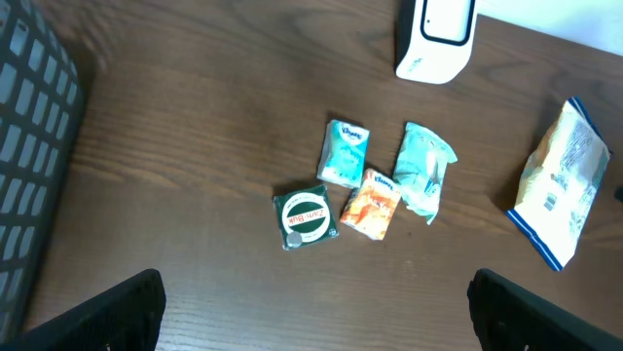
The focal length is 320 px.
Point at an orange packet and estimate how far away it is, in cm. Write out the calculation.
Pixel: (373, 203)
Edges: (359, 231), (387, 176)
Apparent size = √((387 - 359)² + (231 - 176)²) = 62 px
Physical size ≈ 7.5 cm
Depth = focal length · physical size / apparent size = 320 · 7.5 / 62 = 38.7 cm
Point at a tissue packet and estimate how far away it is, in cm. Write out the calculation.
Pixel: (568, 162)
Edges: (524, 167), (595, 195)
Apparent size = √((595 - 524)² + (195 - 167)²) = 76 px
Physical size ≈ 11.3 cm
Depth = focal length · physical size / apparent size = 320 · 11.3 / 76 = 47.6 cm
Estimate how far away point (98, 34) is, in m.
0.374
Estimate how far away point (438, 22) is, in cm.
40.1
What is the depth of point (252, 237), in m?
0.369
